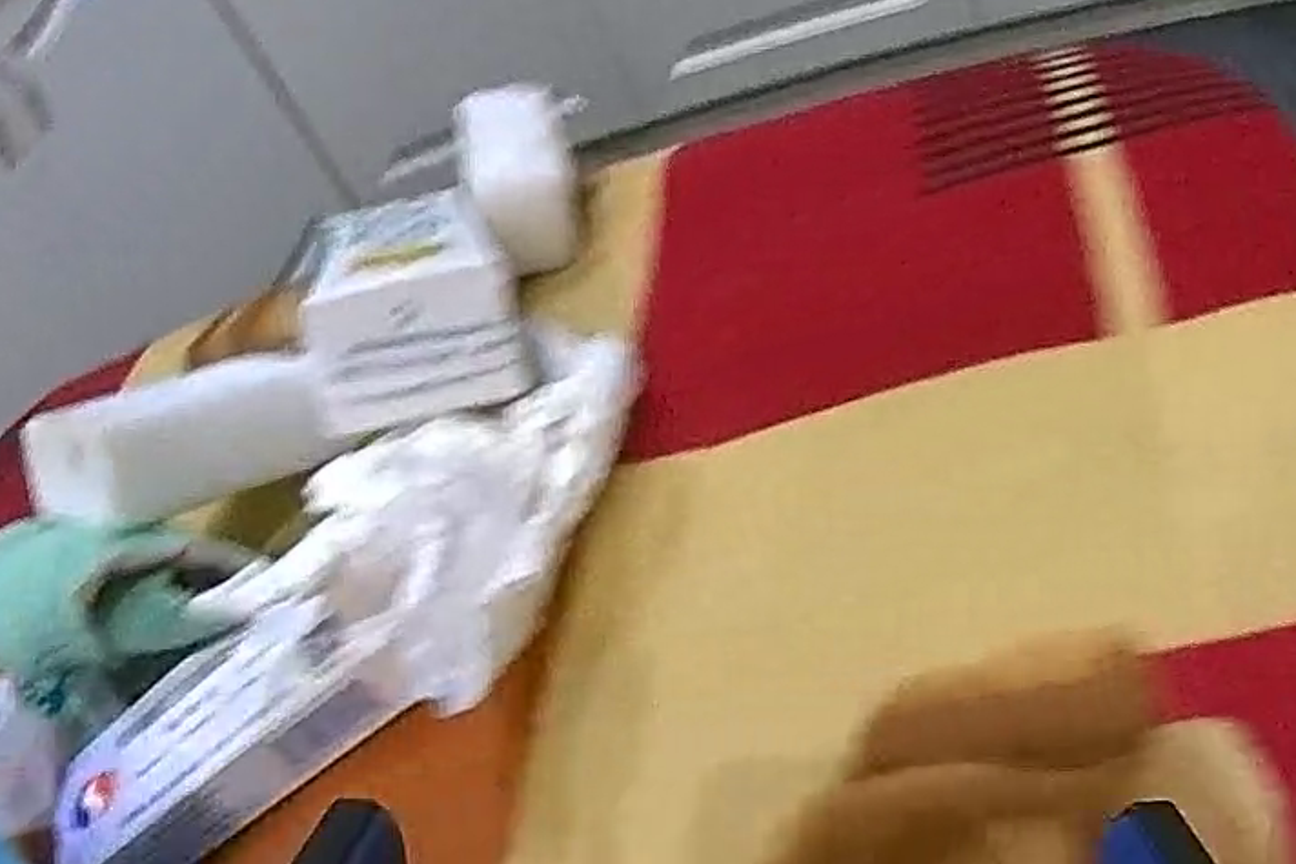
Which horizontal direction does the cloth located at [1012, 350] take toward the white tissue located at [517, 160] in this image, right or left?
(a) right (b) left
b
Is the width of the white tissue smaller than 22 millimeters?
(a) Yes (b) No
b
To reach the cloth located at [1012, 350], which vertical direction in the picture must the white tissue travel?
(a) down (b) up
a
